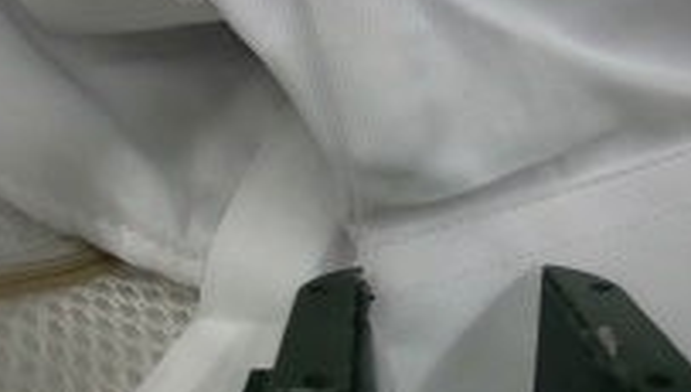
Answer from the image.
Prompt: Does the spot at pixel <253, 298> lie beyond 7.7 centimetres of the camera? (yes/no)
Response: Yes.

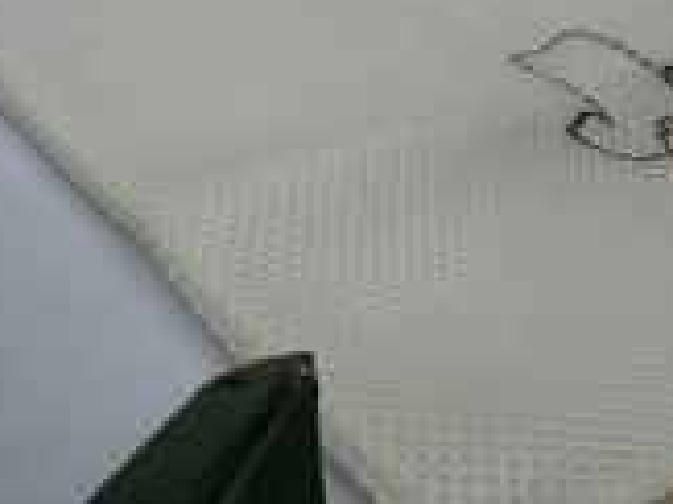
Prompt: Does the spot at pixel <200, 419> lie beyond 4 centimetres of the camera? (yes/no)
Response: Yes.

